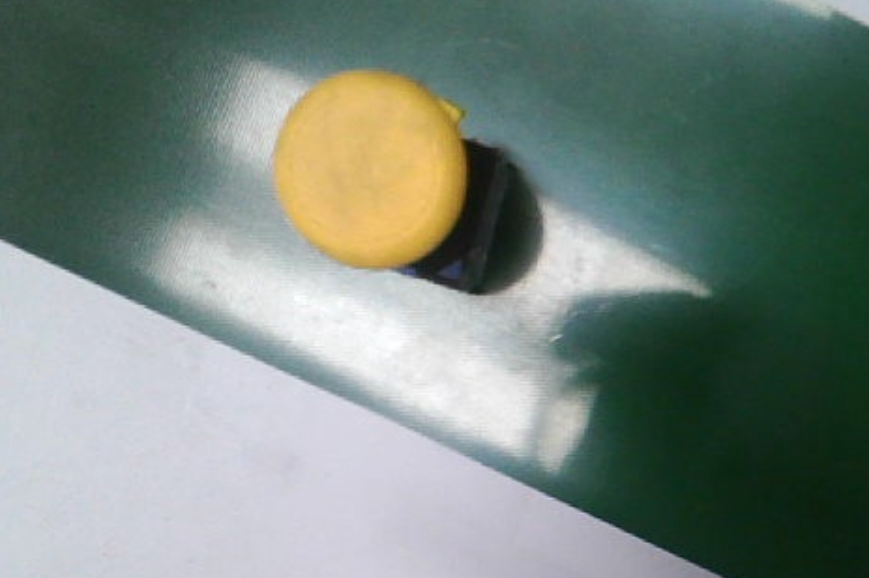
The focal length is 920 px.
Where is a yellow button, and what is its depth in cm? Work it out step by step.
Pixel: (368, 148)
Endpoints: (369, 72), (369, 266)
Apparent span = 266 - 72 = 194 px
Physical span ~ 3.5 cm
Depth = focal length * physical span / apparent span = 920 * 3.5 / 194 = 16.6 cm
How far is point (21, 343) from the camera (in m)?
0.335
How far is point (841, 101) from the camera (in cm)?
23.7
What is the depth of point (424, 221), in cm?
17.2
